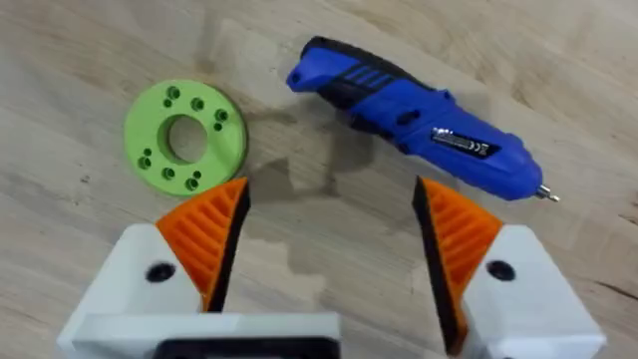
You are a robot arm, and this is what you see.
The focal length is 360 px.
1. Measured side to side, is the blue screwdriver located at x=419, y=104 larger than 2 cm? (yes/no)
Yes.
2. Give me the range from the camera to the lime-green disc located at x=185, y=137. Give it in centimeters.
27.9
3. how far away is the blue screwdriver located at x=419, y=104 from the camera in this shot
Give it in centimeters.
24.7
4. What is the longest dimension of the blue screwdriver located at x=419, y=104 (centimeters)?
18.8
